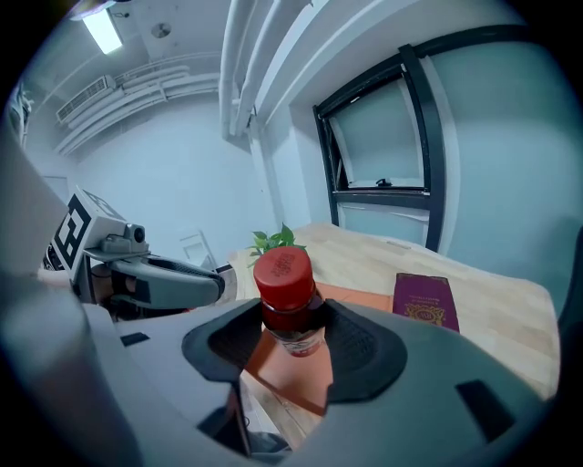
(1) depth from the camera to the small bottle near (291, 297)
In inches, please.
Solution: 2.7 in
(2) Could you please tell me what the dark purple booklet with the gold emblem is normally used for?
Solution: Identification when travelling abroad
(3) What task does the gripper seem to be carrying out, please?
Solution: Picking up or placing a small bottle
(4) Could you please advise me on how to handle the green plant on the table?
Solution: Move it gently and avoid pulling on or crushing its leaves.
